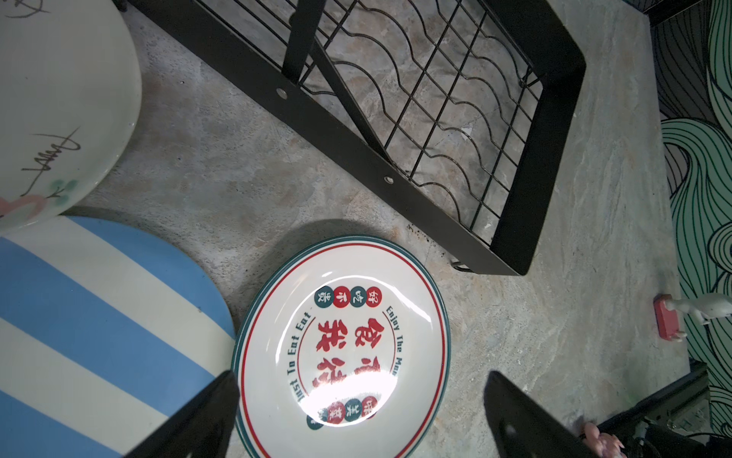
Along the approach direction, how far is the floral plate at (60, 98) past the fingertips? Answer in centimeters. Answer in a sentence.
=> Ignoring sideways offset, the floral plate at (60, 98) is ahead of the fingertips along the gripper's pointing direction by 13.0 cm.
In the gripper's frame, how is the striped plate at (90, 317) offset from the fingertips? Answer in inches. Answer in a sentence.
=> Measured from the fingertips in the tool frame, the striped plate at (90, 317) lies 7.0 in to the left, 1.4 in down and 2.8 in forward.
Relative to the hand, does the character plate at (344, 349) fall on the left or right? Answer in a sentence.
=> Measured against the claw, the character plate at (344, 349) lies left.
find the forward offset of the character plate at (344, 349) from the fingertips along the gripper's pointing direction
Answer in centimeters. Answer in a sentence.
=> The gripper's remaining advance to be level with the character plate at (344, 349) is 10.6 cm.
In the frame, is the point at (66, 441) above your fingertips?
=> No.
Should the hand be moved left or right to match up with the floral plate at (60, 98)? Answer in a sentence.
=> With respect to the fingers, the floral plate at (60, 98) is located on the left.
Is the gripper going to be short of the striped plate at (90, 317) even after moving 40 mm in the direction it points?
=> Yes.
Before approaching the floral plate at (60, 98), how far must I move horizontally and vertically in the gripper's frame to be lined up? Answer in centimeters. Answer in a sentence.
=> The alignment correction needed for the floral plate at (60, 98) in the gripper frame is 19.7 cm to the left and 8.7 cm up.
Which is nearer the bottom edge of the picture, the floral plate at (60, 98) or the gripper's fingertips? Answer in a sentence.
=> The gripper's fingertips are closer to the bottom edge than the floral plate at (60, 98).
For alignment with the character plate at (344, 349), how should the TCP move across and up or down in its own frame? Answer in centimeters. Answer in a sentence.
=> The alignment correction needed for the character plate at (344, 349) in gripper coordinates is 1.3 cm to the left and 10.7 cm down.
